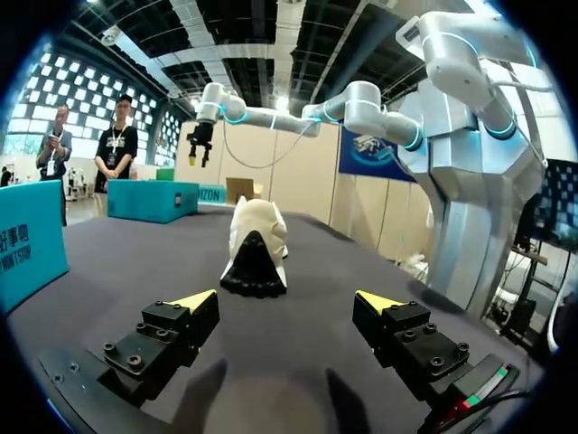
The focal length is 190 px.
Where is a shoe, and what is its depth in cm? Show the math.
Pixel: (254, 273)
Opposite edges: (251, 296), (265, 201)
Apparent size = √((265 - 251)² + (296 - 201)²) = 96 px
True size ≈ 12.4 cm
Depth = focal length × true size / apparent size = 190 × 12.4 / 96 = 24.5 cm
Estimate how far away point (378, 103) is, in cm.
48.3
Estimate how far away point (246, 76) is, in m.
4.823
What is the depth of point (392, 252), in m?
2.578
